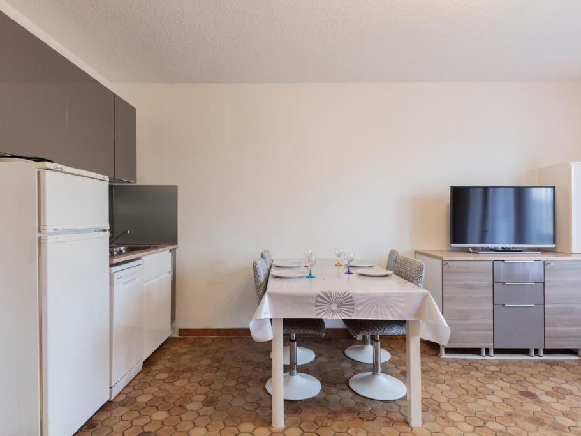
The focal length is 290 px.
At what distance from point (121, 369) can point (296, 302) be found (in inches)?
54.4

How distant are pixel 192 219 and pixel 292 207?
1.06 metres

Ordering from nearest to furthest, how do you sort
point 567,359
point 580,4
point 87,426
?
point 87,426 < point 580,4 < point 567,359

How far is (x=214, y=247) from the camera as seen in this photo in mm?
3083

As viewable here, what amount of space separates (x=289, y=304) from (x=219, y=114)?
7.38 feet

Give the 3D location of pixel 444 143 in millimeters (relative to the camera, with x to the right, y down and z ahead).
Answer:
(1628, -783, 3176)

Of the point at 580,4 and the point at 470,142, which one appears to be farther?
the point at 470,142

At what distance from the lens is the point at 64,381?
4.92 feet

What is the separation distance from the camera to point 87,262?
1.68m

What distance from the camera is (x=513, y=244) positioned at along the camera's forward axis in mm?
2862

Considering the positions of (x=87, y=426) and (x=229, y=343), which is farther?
(x=229, y=343)

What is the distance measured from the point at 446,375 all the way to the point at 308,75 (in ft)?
9.58

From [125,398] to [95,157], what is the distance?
1760mm

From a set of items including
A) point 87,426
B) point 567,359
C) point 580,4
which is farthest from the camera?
point 567,359

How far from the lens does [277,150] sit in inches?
122

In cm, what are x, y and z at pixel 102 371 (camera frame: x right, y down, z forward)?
(-119, 97, 182)

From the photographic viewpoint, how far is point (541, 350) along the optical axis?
2671 mm

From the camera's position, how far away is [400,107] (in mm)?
3171

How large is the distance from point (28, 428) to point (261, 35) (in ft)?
9.22

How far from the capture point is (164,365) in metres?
2.45

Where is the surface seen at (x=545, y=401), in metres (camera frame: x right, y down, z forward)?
(1.72, 1.24, 2.05)

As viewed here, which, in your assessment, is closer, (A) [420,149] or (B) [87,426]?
(B) [87,426]

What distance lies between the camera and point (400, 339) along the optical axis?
3.09m
